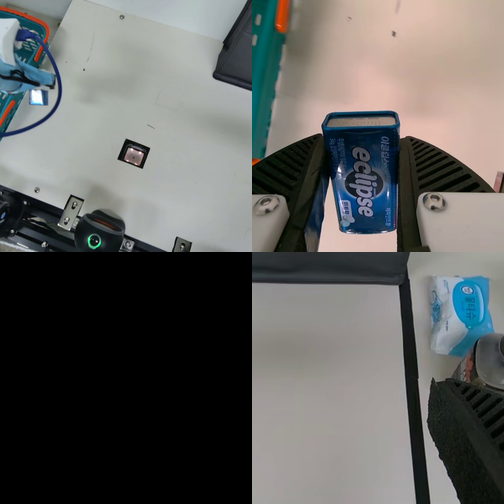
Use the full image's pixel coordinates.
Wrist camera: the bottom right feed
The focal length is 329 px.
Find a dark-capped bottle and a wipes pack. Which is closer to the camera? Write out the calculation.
Dark-capped bottle: pixel (502, 369), depth ≈ 33.4 cm
Wipes pack: pixel (460, 314), depth ≈ 45.8 cm
Depths: 33.4 < 45.8
Answer: dark-capped bottle
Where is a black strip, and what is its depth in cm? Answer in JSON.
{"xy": [414, 377], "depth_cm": 47.5}
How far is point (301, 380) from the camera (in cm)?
47.1
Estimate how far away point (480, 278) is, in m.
0.494
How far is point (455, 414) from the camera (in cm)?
9.2
